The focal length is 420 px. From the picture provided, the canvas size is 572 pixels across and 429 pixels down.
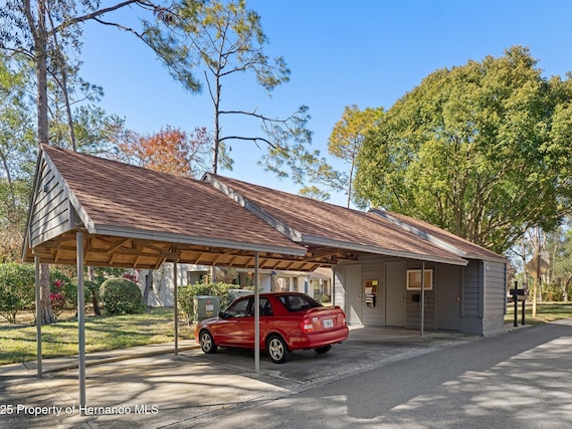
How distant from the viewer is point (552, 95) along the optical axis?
18.6 m

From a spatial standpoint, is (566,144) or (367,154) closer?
(566,144)

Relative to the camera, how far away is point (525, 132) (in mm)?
17609

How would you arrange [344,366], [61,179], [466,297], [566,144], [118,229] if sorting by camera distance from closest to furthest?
[118,229] < [61,179] < [344,366] < [466,297] < [566,144]

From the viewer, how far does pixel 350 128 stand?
31.9 metres

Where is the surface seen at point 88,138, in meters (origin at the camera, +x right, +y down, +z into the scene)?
(-13.48, -5.24, 28.98)

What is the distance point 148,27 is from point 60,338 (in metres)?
10.2

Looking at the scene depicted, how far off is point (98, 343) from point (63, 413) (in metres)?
6.59

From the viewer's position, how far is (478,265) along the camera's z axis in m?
13.4

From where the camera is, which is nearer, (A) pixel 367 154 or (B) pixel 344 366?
(B) pixel 344 366

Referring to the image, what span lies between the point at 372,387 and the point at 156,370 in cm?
430

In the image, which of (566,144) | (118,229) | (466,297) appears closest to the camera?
(118,229)

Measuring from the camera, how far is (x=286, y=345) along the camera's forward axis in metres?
8.48

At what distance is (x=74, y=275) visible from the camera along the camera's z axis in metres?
25.6

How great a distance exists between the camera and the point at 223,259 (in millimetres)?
11929

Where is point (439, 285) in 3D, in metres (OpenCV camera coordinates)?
(5.30, 2.46, 14.24)

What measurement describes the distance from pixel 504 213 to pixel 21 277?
2210 cm

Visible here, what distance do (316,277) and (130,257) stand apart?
30204 mm

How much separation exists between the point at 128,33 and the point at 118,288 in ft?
34.8

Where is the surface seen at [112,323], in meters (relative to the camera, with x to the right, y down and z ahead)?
(-6.34, 3.96, 15.42)

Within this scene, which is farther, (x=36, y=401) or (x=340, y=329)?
(x=340, y=329)

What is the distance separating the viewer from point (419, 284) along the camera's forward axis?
14267 mm

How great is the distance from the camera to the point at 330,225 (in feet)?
34.1
